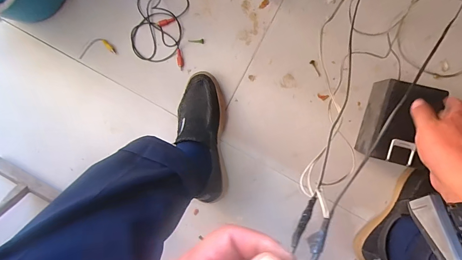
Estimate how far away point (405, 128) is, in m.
0.48
